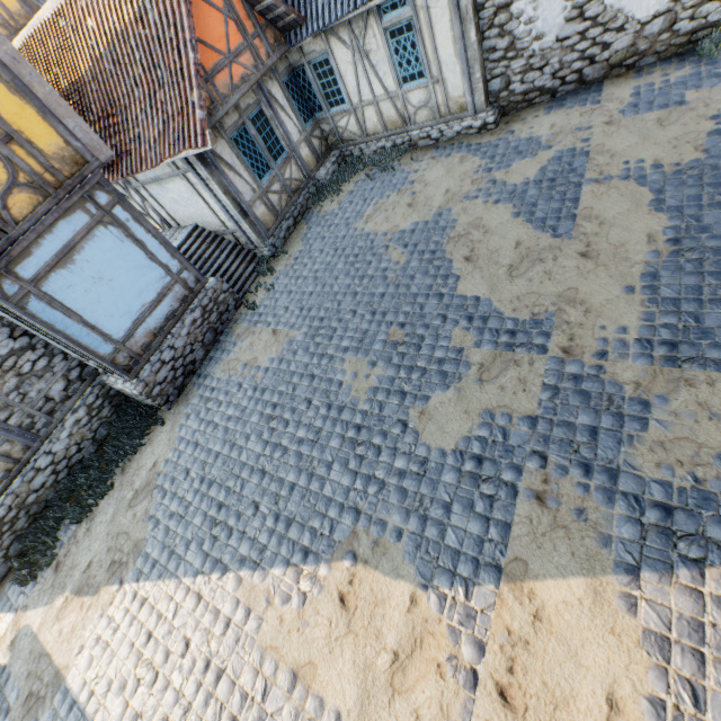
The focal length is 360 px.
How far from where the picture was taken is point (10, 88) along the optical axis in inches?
233

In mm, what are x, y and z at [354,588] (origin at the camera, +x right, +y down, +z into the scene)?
(-81, 2986, 4719)

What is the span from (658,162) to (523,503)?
6.74 metres

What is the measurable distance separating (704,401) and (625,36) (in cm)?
878

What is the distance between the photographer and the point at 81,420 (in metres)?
8.37

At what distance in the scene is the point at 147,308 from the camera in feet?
26.2

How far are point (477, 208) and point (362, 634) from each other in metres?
8.01

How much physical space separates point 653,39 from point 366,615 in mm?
12656

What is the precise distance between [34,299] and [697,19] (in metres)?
14.4

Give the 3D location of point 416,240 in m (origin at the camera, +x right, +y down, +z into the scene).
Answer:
(1.27, -2.74, 8.23)

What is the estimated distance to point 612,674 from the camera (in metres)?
3.40

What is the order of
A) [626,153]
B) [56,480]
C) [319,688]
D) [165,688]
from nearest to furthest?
[319,688], [165,688], [626,153], [56,480]

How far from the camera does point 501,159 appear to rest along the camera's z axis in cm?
862

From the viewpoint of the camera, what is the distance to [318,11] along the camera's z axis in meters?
8.76

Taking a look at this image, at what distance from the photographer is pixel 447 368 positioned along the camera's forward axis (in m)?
6.00

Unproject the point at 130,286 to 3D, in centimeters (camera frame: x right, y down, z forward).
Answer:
(-490, -157, 766)

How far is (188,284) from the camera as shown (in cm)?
873

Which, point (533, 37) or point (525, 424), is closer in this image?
point (525, 424)

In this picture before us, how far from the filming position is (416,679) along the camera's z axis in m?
3.96

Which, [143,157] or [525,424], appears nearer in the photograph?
[525,424]

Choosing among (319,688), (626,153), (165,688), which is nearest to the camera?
(319,688)

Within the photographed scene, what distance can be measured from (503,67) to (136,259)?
9.69 meters

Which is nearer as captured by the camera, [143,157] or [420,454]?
[420,454]
